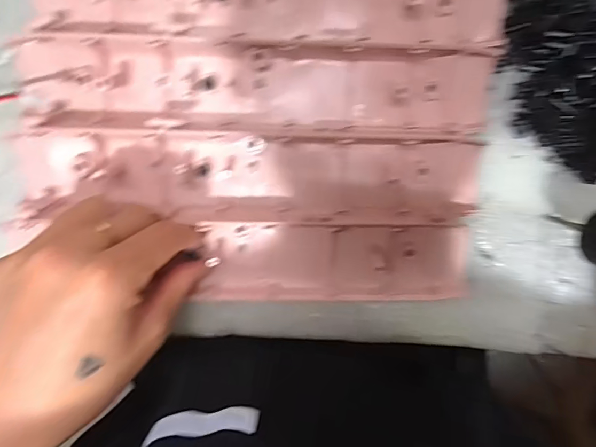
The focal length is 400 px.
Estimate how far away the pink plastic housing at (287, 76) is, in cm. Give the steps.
Edges: (20, 73), (487, 95)
True span: about 27.5 cm
Span in the image = sqrt((487 - 20)^2 + (95 - 73)^2) = 468 px
Distance = focal length * true span / span in the image = 400 * 27.5 / 468 = 23.5 cm
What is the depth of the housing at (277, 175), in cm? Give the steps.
Edges: (22, 169), (477, 181)
True span: about 27.1 cm
Span in the image = sqrt((477 - 22)^2 + (181 - 169)^2) = 455 px
Distance = focal length * true span / span in the image = 400 * 27.1 / 455 = 23.8 cm
